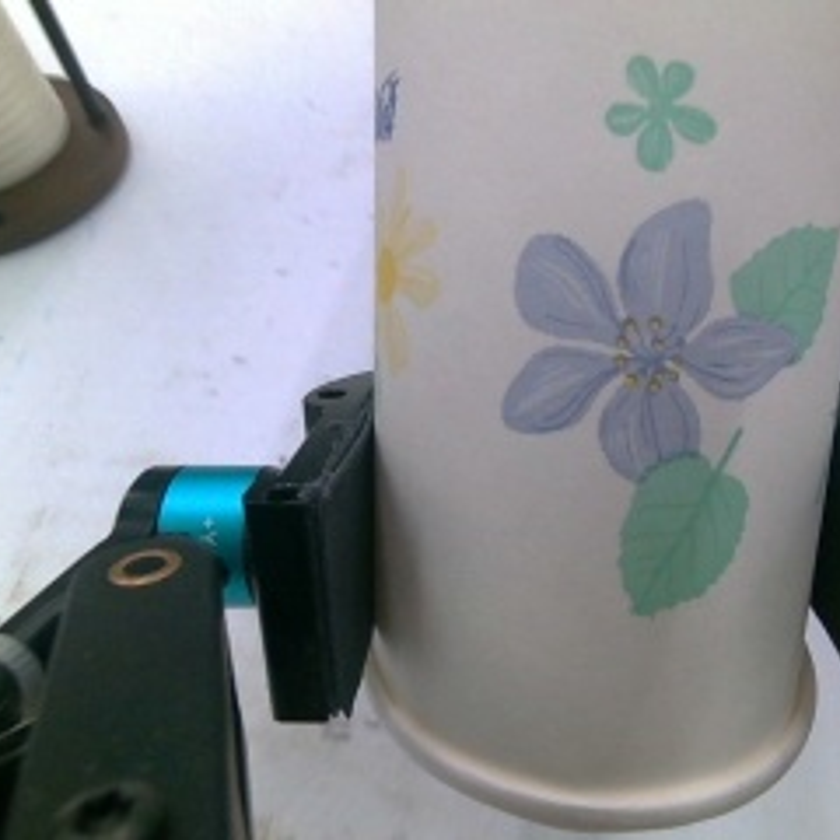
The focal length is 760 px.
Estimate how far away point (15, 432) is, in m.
0.24
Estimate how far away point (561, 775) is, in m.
0.08
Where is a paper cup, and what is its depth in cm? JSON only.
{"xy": [617, 152], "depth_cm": 6.8}
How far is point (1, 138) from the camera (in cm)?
28.0
